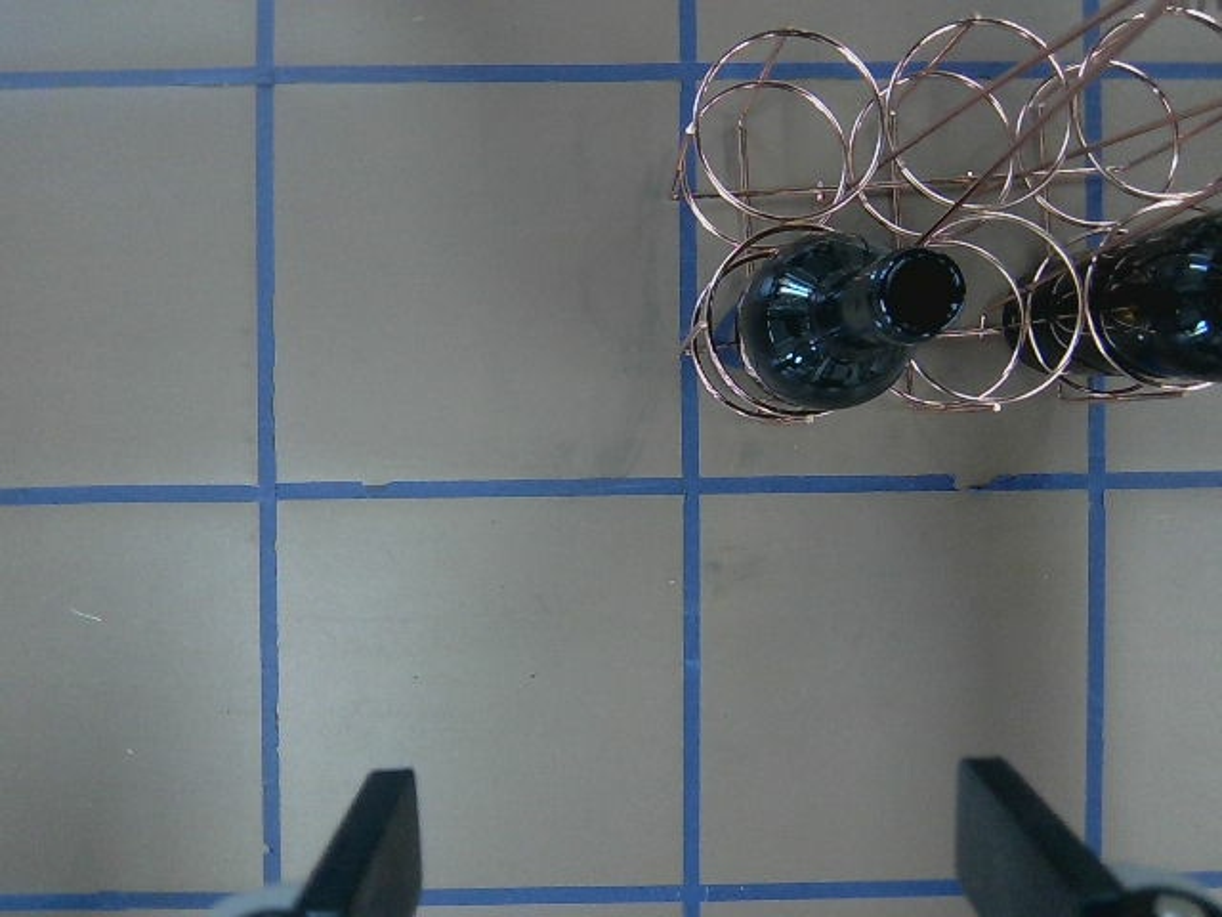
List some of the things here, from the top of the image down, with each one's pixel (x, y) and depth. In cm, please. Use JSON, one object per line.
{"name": "copper wire bottle rack", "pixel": [1022, 155], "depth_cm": 51.5}
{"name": "dark glass bottle", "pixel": [1156, 298], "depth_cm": 36.7}
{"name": "dark glass bottle", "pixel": [833, 319], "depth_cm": 31.5}

